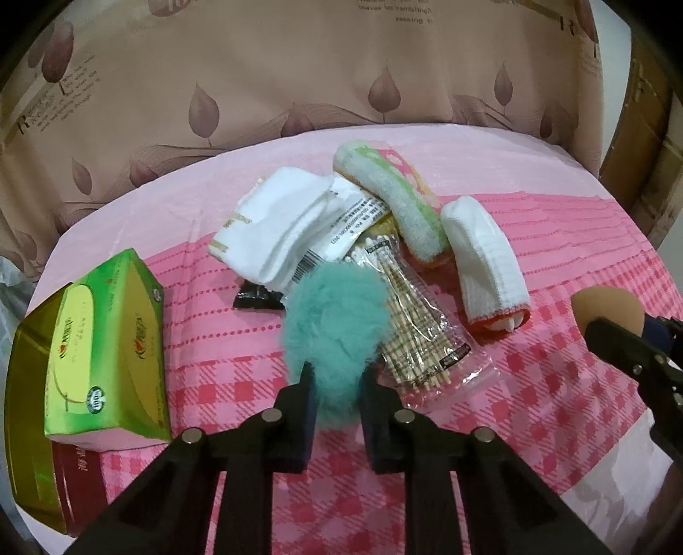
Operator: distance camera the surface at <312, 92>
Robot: 0.306 metres
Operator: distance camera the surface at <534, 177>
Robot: 0.265 metres
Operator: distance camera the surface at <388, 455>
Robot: 0.064 metres
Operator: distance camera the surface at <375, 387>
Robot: 0.097 metres
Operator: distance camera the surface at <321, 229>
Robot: 0.154 metres
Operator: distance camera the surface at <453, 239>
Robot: 0.135 metres
